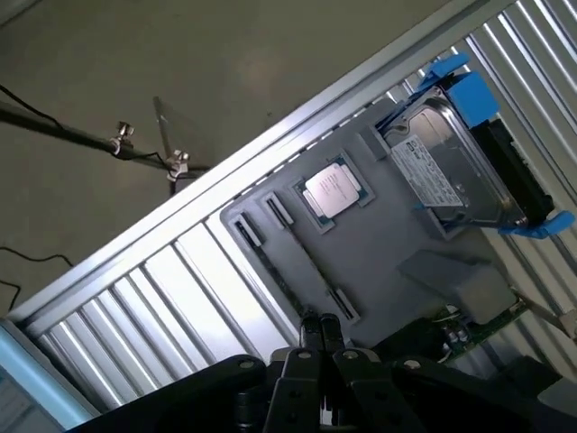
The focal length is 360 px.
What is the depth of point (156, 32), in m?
1.21
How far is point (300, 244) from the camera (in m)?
0.34
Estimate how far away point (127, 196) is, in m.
1.22
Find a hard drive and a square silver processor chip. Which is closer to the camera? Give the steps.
Hard drive: at (473, 180), depth ≈ 21.8 cm
Square silver processor chip: at (334, 188), depth ≈ 33.4 cm
Depths: 21.8 < 33.4
Closer to the camera: hard drive
